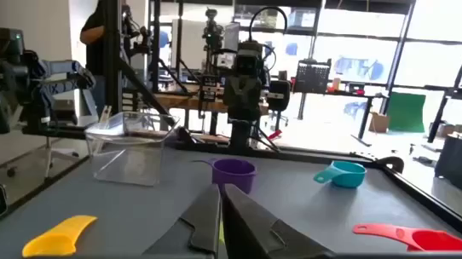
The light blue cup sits 574 millimeters from the camera.
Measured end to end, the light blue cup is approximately 89 millimeters.
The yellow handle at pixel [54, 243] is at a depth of 328 millimeters.
